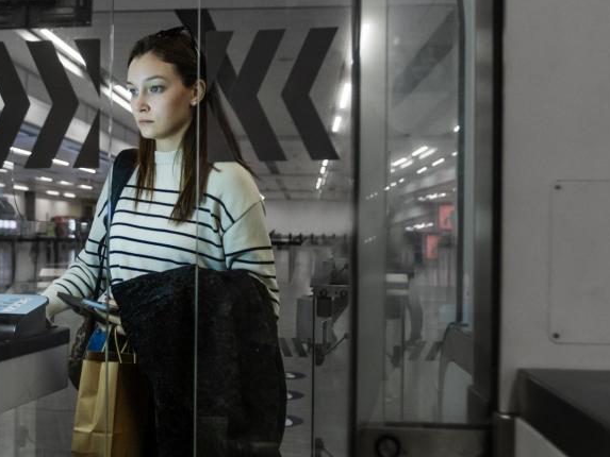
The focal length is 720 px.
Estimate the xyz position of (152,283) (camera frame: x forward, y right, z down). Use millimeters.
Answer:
(1891, -406, 144)

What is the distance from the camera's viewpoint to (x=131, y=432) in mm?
1945

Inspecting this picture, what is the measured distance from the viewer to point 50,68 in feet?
5.85

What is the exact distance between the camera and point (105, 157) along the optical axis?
1.89 metres

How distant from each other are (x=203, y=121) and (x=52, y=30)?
1.54 ft

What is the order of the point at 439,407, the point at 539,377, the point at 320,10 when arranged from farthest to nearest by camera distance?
the point at 320,10 → the point at 439,407 → the point at 539,377

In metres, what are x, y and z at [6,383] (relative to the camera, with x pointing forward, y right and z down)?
(2.09, -0.89, 0.46)

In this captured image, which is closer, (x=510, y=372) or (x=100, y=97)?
(x=510, y=372)

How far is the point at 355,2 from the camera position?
121 cm

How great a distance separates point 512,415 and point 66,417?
1910mm

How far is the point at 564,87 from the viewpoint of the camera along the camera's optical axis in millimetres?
1115

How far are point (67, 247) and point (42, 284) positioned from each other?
71.7 inches

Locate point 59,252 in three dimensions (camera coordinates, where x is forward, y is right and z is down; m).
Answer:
(3.88, -1.36, 0.13)

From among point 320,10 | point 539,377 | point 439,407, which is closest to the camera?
point 539,377

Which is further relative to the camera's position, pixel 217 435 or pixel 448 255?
pixel 217 435

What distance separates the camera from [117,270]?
6.34 ft

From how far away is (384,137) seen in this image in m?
1.26

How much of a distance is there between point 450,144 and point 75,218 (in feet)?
5.37

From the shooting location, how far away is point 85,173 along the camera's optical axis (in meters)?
1.91

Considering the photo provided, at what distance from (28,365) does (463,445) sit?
1.44 meters

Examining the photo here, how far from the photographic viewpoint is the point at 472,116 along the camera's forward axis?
1.32m

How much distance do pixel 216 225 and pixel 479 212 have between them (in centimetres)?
80

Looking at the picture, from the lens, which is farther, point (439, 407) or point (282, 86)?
point (282, 86)
